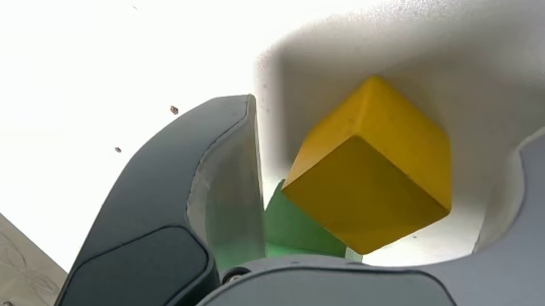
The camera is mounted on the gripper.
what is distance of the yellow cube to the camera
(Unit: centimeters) 12.4
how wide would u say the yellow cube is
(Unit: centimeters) 5.7
